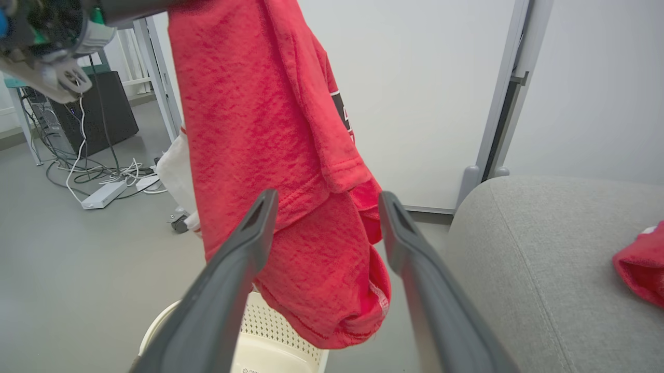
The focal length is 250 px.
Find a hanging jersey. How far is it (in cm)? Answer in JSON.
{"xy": [259, 130], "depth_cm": 14.7}
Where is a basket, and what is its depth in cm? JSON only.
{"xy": [270, 331], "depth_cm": 52.7}
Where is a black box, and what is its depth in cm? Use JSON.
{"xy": [112, 111], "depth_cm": 171.1}
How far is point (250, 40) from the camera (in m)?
0.140
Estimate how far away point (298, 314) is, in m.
0.181
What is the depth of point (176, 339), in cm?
5.1
